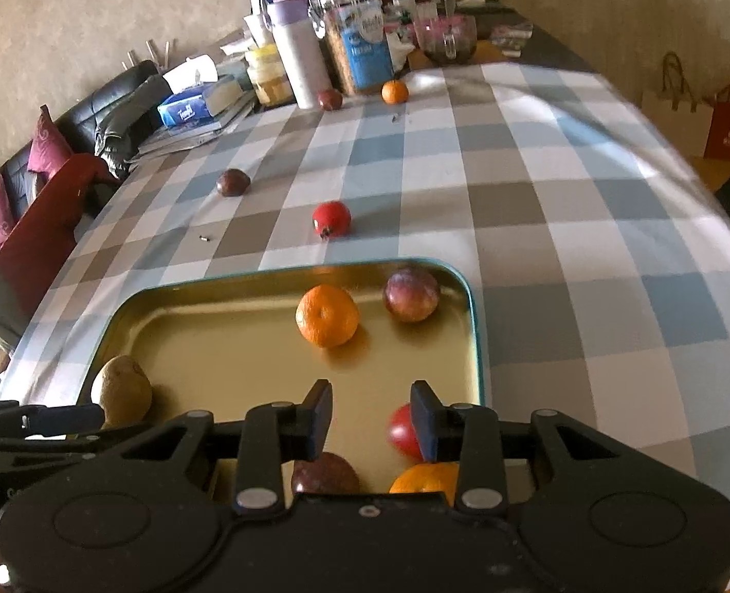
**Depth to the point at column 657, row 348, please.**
0.199 meters.

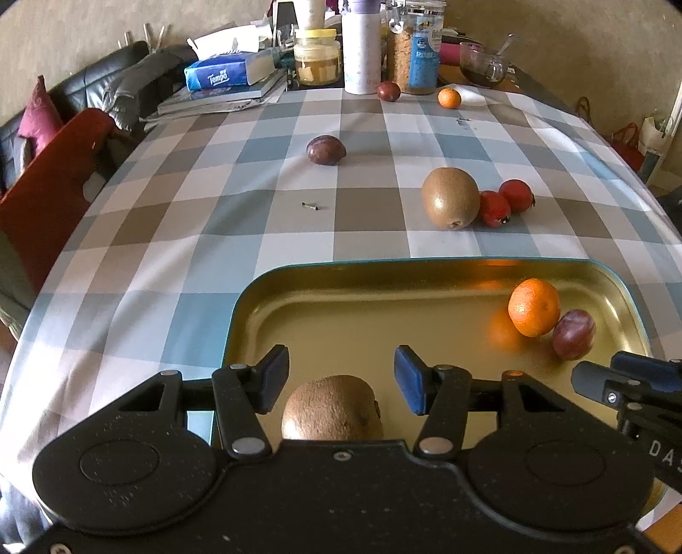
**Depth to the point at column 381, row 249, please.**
0.263 meters.

